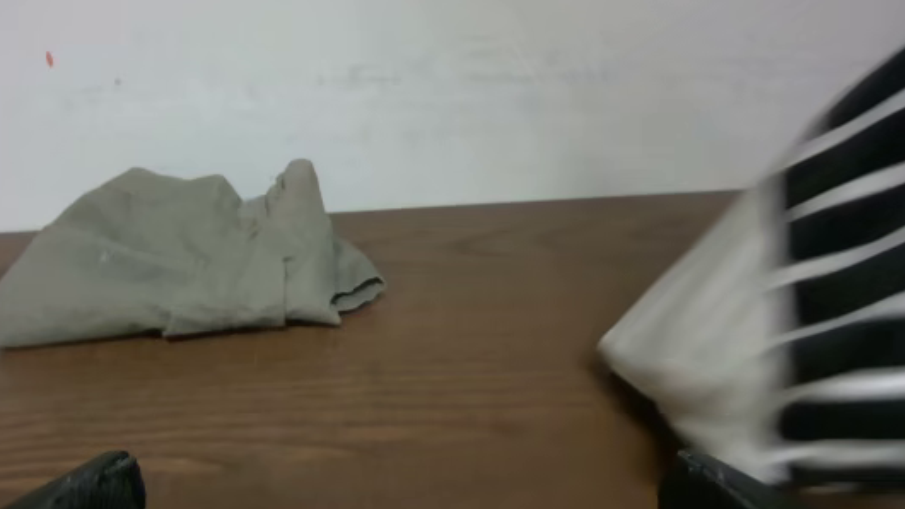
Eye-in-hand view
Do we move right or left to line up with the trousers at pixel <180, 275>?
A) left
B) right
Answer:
A
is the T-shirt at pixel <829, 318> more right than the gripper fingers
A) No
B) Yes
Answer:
B
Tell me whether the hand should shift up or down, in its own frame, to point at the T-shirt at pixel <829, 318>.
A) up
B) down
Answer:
B
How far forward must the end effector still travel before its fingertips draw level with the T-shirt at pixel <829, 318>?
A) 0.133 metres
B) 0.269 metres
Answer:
A
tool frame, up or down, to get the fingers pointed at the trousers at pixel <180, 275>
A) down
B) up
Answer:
A
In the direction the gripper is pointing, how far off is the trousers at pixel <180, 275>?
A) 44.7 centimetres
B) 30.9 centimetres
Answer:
B
